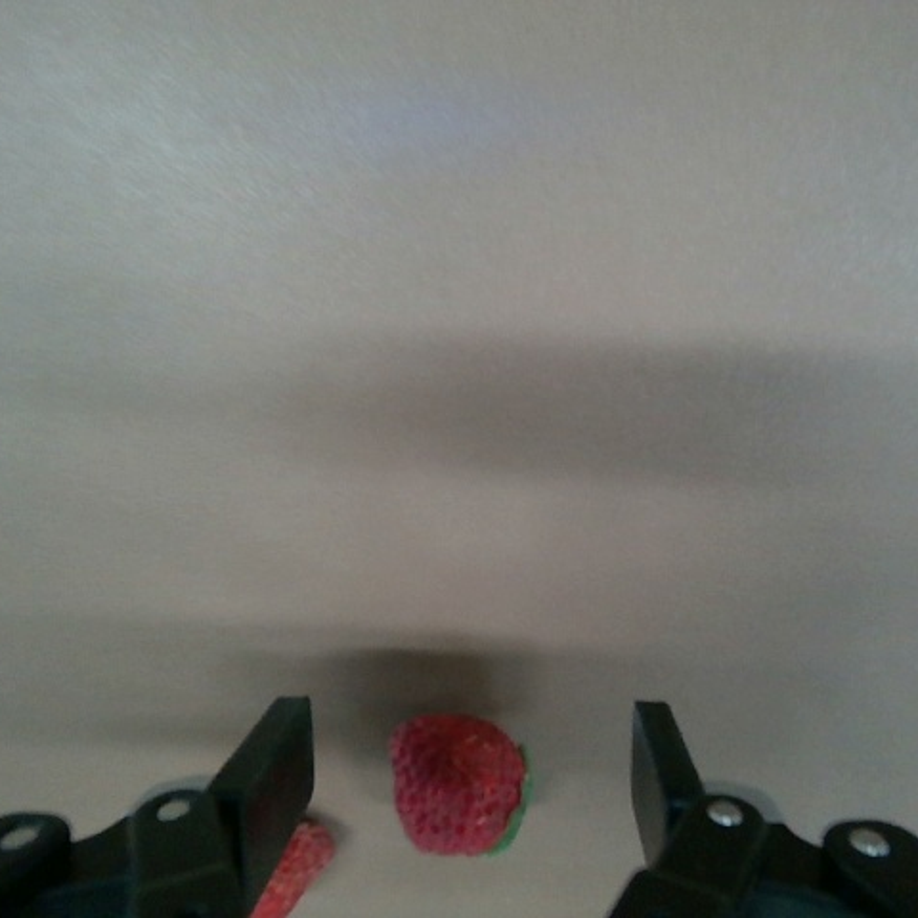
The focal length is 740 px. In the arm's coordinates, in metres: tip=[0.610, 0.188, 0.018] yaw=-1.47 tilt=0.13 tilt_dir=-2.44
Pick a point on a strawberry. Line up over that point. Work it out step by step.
Strawberry: pixel (459, 781)
Going straight down, the gripper lands at: (476, 678)
Offset right in the picture ≈ -0.004 m
Offset up in the picture ≈ -0.014 m
Picture right, in the arm's axes = (cos(yaw), sin(yaw)) = (cos(-1.47), sin(-1.47)) = (0.101, -0.995)
Picture up, in the arm's axes = (-sin(yaw), cos(yaw)) = (0.995, 0.101)
Move = offset right * picture right + offset up * picture up = -0.004 * (0.101, -0.995) + (-0.014) * (0.995, 0.101) = (-0.014, 0.003) m
New position = tip + move = (0.610, 0.188) + (-0.014, 0.003) = (0.596, 0.191) m
Length of the move = sqrt((-0.014)^2 + 0.003^2) = 0.014 m
Lined up before moving (within 0.02 m)? 0.014 < 0.02, so yes
